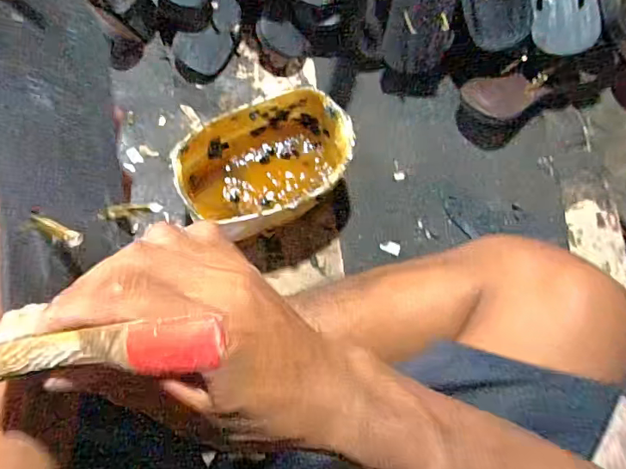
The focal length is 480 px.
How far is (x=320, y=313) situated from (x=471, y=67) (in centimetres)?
38.3

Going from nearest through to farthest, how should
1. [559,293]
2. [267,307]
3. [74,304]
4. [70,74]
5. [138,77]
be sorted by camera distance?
[74,304] → [267,307] → [70,74] → [559,293] → [138,77]

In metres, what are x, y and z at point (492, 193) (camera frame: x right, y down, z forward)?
(0.225, -0.058, 0.647)

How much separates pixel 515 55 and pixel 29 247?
1.972ft

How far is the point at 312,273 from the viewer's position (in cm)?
60.7

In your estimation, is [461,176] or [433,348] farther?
[461,176]

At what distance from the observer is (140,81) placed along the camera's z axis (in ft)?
1.99

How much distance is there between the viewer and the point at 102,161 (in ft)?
0.87

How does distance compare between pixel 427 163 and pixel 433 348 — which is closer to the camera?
pixel 433 348

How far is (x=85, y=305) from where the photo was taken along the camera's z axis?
182 mm

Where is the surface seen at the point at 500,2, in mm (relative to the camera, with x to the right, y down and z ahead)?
(223, -283, 573)

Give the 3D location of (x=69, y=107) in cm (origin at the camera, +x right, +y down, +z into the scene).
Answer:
(-14.2, -7.4, 25.3)

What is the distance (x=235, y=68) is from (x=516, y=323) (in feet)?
1.49

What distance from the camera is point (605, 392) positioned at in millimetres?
397

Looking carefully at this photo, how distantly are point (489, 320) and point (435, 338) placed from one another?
4.5 centimetres

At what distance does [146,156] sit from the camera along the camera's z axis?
602 millimetres

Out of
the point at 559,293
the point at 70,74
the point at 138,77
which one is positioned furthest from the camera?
the point at 138,77

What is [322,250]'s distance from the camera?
2.010ft

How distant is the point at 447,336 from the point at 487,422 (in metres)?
0.15

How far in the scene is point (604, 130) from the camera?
698 mm

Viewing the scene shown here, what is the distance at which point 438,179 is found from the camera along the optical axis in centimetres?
64.7

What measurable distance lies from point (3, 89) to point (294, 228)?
1.356ft

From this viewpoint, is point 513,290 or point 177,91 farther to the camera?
point 177,91
